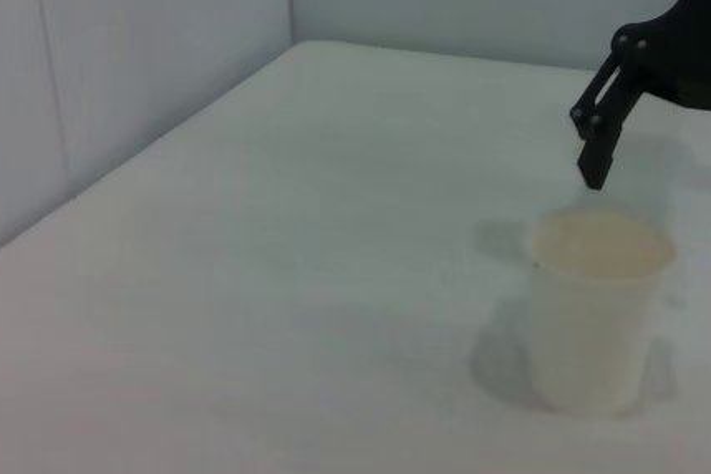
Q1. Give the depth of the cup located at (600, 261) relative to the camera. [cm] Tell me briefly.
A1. The depth of the cup located at (600, 261) is 48.2 cm.

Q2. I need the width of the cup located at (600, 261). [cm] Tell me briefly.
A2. Side to side, the width of the cup located at (600, 261) is about 5.3 cm.

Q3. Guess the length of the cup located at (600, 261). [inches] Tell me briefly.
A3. End to end, the cup located at (600, 261) spans about 3.9 in.

